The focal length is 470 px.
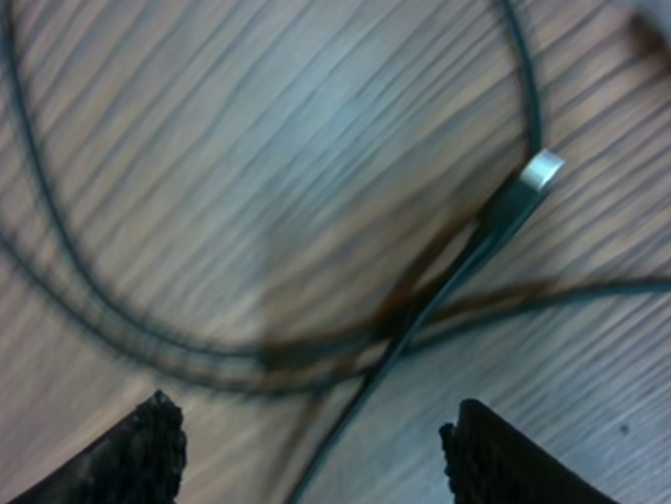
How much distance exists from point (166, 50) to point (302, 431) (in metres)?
0.140

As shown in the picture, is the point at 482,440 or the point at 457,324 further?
the point at 457,324

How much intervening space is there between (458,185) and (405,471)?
10.3 centimetres

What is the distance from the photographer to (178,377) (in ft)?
0.553

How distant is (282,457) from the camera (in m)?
0.170

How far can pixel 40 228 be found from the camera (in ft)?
0.540

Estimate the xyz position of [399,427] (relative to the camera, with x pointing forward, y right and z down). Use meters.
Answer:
(0.164, 0.023, 0.062)

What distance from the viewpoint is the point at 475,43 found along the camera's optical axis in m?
0.144

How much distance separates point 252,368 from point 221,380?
0.013 meters

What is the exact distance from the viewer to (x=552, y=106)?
0.144 m

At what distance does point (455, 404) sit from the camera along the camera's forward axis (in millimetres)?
161

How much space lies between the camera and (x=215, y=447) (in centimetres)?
17.2

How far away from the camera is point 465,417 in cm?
9.0

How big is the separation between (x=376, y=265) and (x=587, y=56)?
0.090 metres

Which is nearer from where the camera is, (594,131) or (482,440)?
(482,440)

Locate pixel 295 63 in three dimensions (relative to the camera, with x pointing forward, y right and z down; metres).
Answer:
(0.149, -0.013, -0.061)

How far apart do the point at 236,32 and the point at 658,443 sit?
195mm

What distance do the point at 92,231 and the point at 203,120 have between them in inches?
2.24

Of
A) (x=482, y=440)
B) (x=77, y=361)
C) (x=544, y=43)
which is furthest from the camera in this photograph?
(x=77, y=361)

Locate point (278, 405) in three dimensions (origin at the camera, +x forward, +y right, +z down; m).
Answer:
(0.167, -0.021, 0.056)

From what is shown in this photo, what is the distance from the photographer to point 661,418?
0.156m

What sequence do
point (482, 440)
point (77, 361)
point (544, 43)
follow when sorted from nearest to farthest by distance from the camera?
point (482, 440) < point (544, 43) < point (77, 361)

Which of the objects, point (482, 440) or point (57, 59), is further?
point (57, 59)
